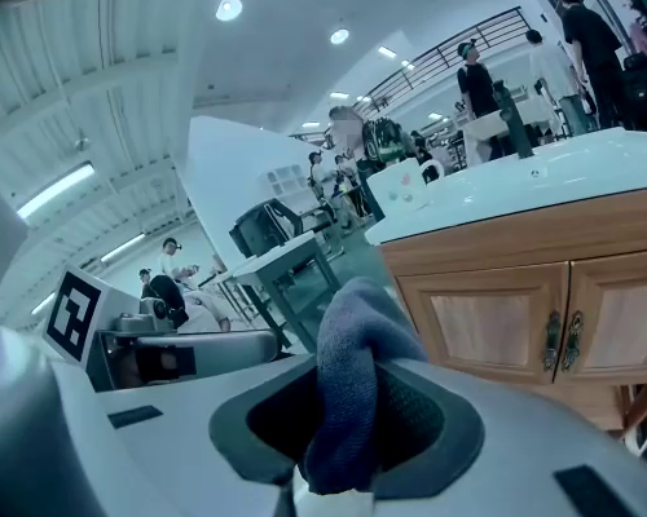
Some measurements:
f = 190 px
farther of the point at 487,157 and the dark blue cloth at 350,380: The point at 487,157
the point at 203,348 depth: 4.9 inches
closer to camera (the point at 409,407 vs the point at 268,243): The point at 409,407
